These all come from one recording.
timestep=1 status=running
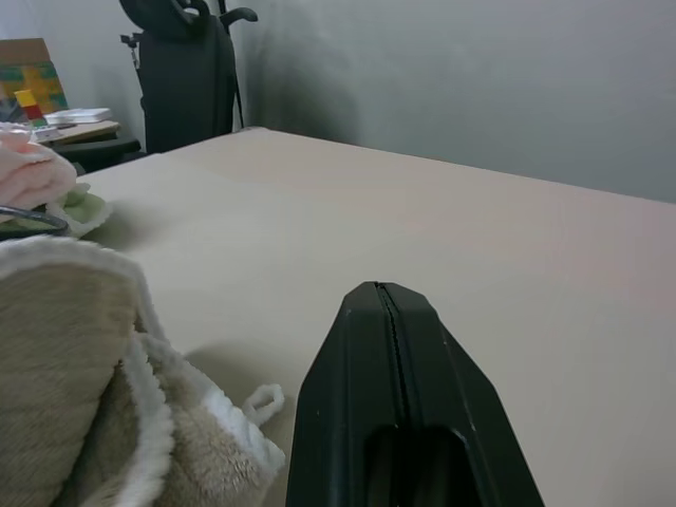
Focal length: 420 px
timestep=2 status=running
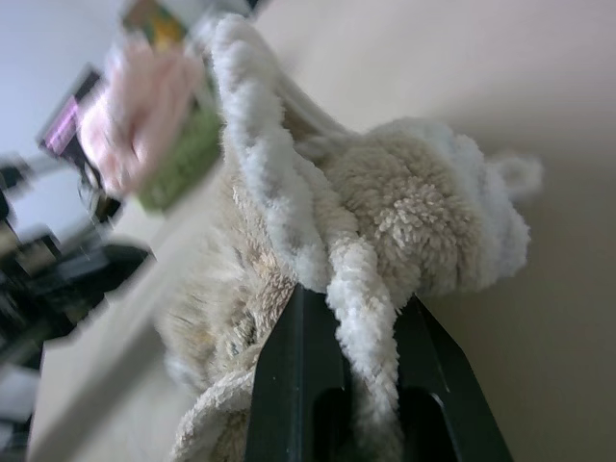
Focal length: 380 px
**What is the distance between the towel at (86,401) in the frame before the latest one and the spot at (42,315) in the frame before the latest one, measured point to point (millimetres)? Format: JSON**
{"value_mm": 31}

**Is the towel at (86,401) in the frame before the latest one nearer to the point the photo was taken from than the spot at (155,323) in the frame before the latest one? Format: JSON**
{"value": true}

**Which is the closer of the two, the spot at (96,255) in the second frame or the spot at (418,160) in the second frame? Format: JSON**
{"value": "spot at (418,160) in the second frame"}

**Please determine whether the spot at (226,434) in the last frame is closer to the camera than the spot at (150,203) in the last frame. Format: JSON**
{"value": true}

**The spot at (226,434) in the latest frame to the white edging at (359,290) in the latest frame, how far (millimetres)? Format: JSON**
{"value_mm": 46}

